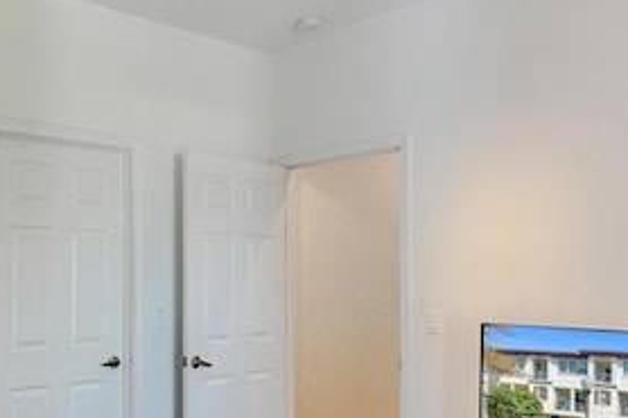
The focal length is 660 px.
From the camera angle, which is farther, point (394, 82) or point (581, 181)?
point (394, 82)

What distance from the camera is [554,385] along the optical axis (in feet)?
9.57

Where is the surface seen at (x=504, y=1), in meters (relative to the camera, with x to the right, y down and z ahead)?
(0.83, -0.95, 3.46)

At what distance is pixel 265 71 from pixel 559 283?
2.13 meters

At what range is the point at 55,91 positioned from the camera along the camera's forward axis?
3.16 metres

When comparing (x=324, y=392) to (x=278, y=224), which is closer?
(x=278, y=224)

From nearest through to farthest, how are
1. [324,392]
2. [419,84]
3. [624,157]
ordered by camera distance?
1. [624,157]
2. [419,84]
3. [324,392]

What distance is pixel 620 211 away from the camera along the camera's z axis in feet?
10.2

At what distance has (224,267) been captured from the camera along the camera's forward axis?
149 inches

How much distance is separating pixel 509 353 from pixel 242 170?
1731mm

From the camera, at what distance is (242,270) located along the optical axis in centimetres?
390

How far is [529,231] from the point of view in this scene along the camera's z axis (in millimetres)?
3315

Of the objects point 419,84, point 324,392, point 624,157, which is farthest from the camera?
point 324,392

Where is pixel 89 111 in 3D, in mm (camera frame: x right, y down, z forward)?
(-1163, -508, 3309)

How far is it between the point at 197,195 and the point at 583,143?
1.82 m

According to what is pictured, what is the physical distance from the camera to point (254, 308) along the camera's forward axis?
3.95m

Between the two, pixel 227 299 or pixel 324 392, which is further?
pixel 324 392

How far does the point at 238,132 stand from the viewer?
4.12 metres

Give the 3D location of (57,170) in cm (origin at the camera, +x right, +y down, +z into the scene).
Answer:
(-130, -20, 321)

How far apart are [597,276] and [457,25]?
1.36 metres

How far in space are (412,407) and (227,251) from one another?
1.28 m

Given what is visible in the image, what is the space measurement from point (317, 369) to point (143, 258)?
2437mm

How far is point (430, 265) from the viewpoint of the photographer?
11.8ft
